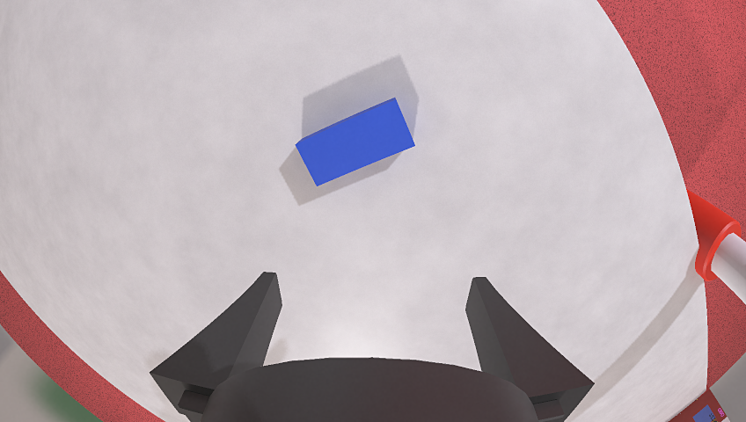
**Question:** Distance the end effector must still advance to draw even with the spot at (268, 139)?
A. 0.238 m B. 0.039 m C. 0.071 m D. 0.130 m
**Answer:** D. 0.130 m

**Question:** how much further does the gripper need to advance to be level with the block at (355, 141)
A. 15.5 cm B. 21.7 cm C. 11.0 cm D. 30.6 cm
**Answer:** C. 11.0 cm

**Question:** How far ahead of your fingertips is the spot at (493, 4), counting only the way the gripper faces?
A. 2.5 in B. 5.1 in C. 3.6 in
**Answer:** B. 5.1 in

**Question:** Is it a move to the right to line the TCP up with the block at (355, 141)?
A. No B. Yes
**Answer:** A. No

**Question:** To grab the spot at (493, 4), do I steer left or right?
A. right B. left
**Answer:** A. right

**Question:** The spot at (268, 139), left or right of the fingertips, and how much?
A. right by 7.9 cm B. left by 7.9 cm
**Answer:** B. left by 7.9 cm

